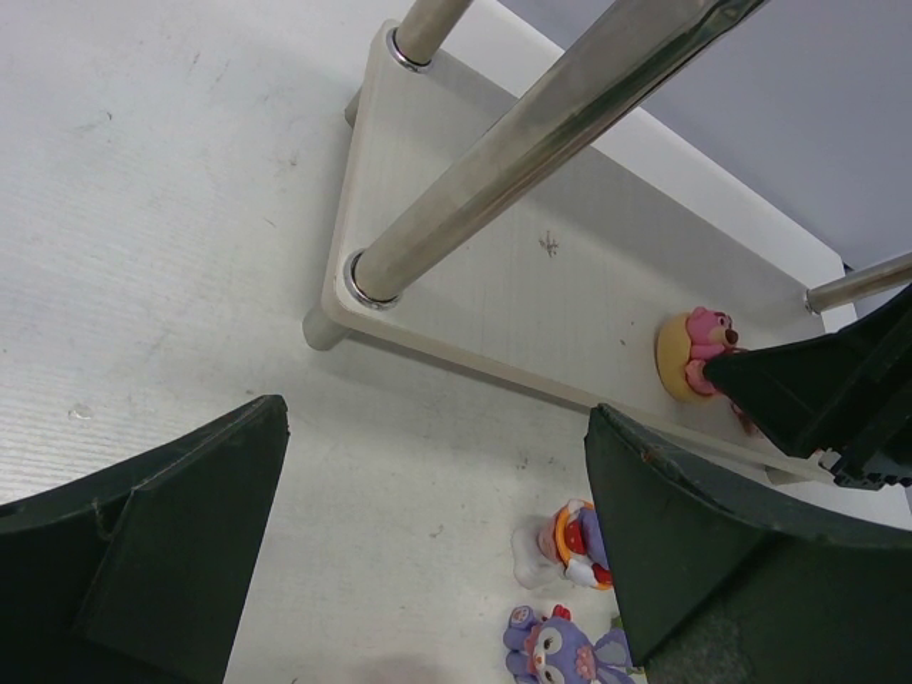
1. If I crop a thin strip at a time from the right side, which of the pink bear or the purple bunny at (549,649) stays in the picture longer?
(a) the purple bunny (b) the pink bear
a
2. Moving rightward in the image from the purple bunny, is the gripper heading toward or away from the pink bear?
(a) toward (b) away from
a
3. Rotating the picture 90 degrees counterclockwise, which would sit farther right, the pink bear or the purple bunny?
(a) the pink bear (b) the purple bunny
b
